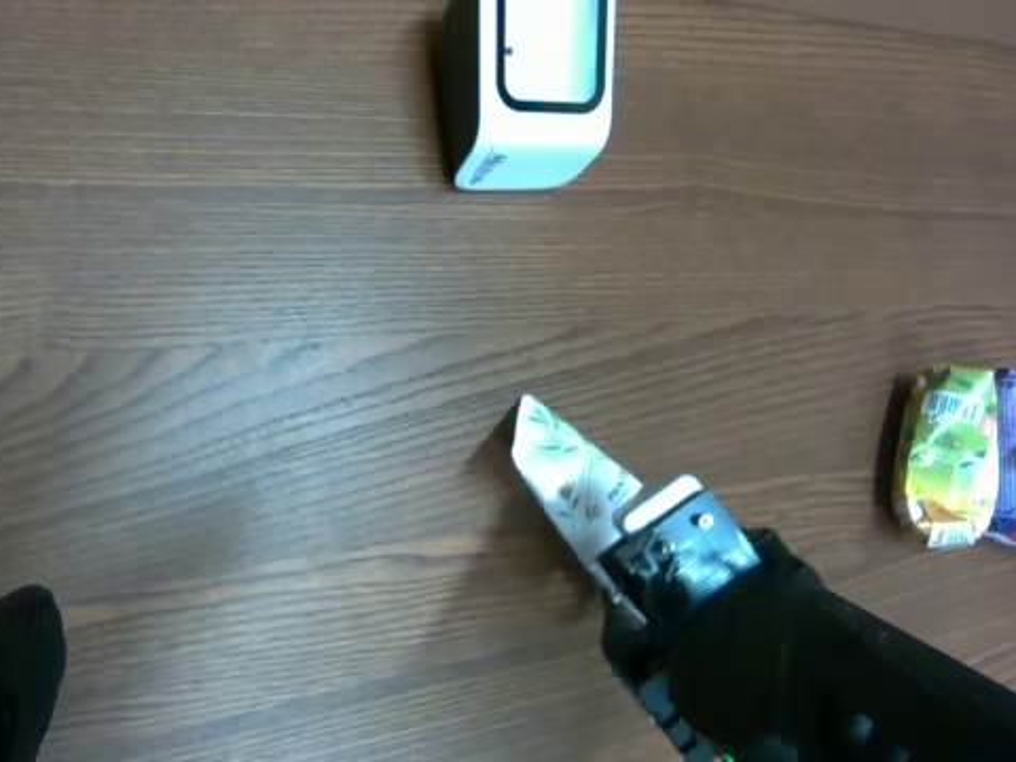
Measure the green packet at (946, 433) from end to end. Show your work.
True span: about 13.7 cm
Edge pixels: (946, 367), (946, 547)
Span in the image = 547 - 367 = 180 px
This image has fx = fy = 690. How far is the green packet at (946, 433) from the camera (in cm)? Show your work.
Distance = focal length * true span / span in the image = 690 * 13.7 / 180 = 52.5 cm
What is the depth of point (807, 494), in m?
0.510
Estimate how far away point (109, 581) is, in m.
0.337
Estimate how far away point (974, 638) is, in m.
0.557
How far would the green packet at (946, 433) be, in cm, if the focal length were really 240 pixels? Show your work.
Distance = focal length * true span / span in the image = 240 * 13.7 / 180 = 18.3 cm
